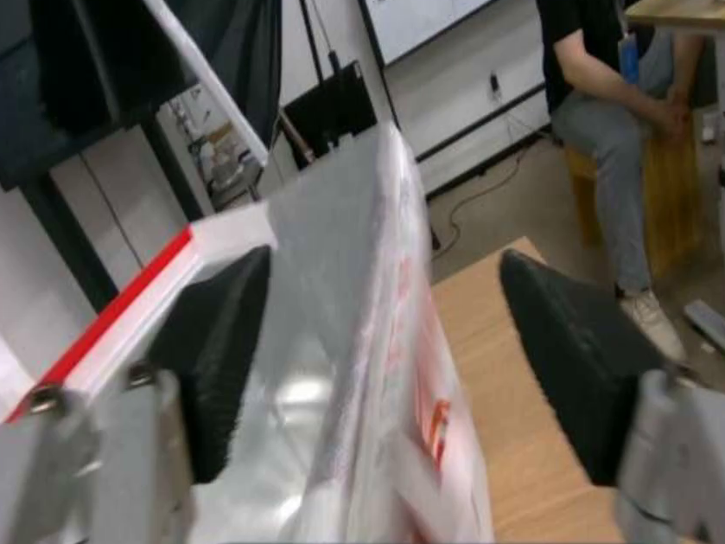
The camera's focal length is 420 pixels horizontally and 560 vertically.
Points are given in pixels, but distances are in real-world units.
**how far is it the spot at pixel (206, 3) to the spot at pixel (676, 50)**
Around 1.36m.

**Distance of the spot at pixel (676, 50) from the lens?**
Around 1.26m.

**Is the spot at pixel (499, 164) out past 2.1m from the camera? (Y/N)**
Y.

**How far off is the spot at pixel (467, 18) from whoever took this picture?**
Around 2.24m.

